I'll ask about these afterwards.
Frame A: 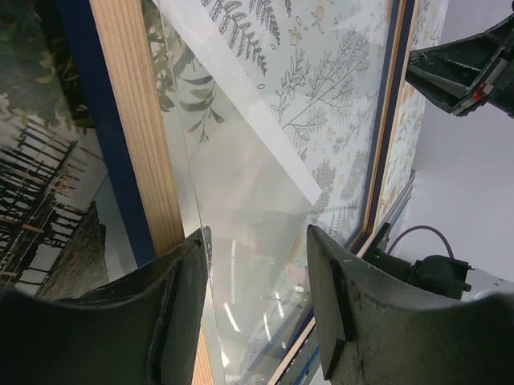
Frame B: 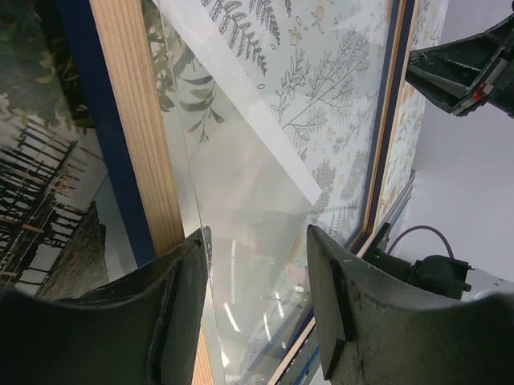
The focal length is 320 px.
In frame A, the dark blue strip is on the left.
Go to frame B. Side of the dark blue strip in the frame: left.
